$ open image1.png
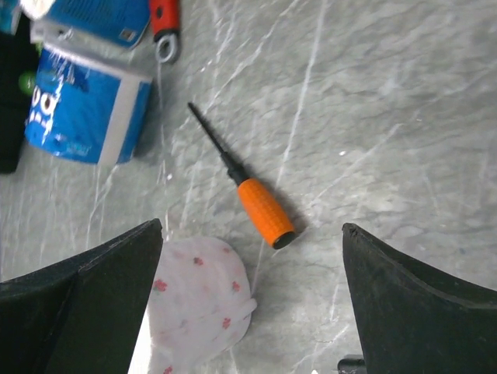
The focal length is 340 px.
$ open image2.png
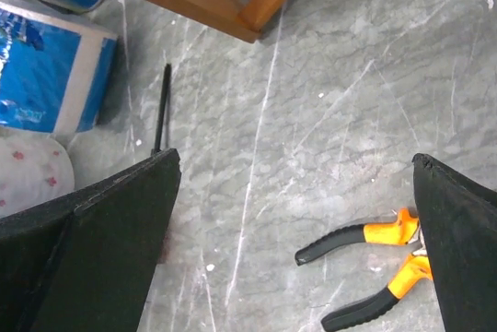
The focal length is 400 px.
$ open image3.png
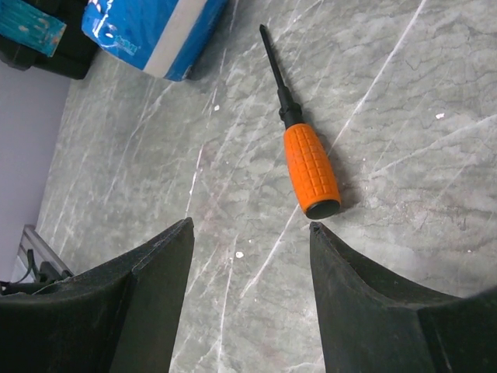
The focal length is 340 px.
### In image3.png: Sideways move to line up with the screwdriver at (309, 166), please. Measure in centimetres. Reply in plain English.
The lateral shift required before the jaws line up with the screwdriver at (309, 166) is 3.4 centimetres right.

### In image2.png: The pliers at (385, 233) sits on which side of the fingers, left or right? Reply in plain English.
Relative to the end effector, the pliers at (385, 233) falls on the right.

